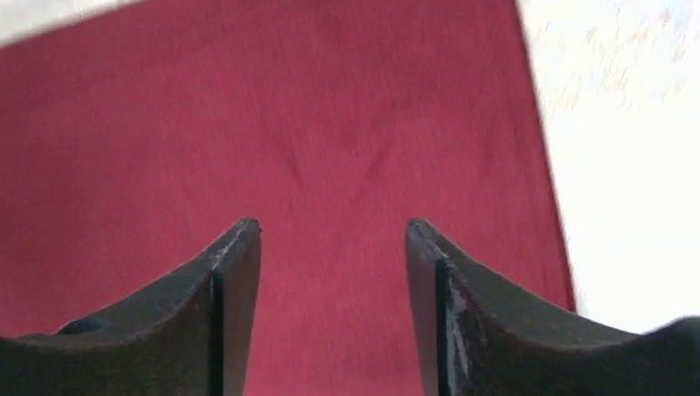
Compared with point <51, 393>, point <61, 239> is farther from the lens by thirty centimetres.
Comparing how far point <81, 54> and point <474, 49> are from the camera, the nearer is point <474, 49>.
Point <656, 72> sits twenty-three centimetres from the camera.
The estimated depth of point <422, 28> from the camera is twenty-five centimetres.
